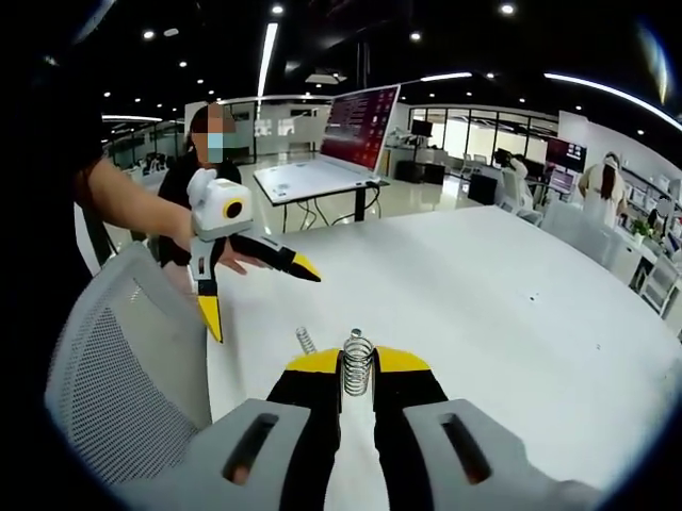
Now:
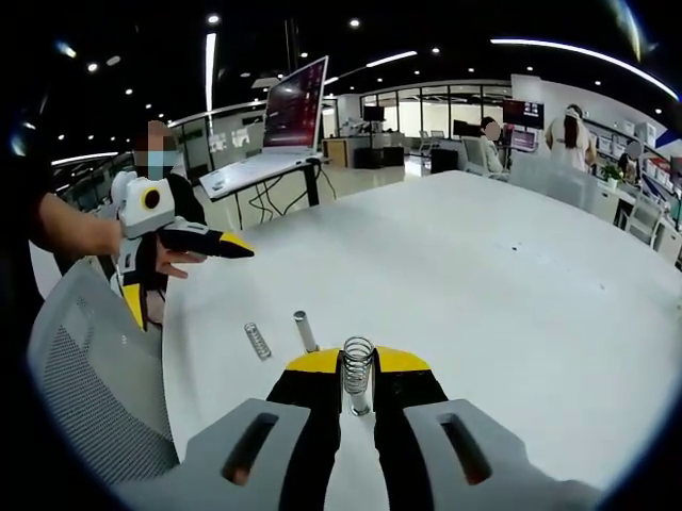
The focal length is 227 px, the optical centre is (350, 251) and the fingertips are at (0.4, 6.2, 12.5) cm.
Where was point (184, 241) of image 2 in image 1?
[256, 249]
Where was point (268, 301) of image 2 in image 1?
[318, 310]
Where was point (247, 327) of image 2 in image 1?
[299, 331]
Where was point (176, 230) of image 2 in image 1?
[250, 238]
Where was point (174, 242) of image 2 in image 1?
[244, 247]
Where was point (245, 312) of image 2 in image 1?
[296, 315]
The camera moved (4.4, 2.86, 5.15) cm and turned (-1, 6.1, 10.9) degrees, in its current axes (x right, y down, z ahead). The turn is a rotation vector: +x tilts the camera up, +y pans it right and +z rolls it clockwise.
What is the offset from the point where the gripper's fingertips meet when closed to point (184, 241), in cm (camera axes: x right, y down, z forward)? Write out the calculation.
Same point in image 1: (256, 249)
Lens distortion: too large to triangulate
Depth by eye ≈ 22.9 cm
Right of the camera ≈ -20.8 cm
Down from the camera ≈ -1.3 cm
Offset = (right, down, depth) − fingertips = (-20.8, -1.3, 22.9) − (0.4, 6.2, 12.5) = (-21.2, -7.5, 10.4) cm
Would the fingertips close on that exact spot? no
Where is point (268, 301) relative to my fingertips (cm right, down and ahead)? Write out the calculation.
Same point in image 1: (318, 310)
Lens distortion: too large to triangulate
Depth by eye ≈ 29.9 cm
Right of the camera ≈ -11.6 cm
Down from the camera ≈ 7.1 cm
Offset = (right, down, depth) − fingertips = (-11.6, 7.1, 29.9) − (0.4, 6.2, 12.5) = (-12.0, 0.9, 17.4) cm
Would the fingertips close on that exact spot? no
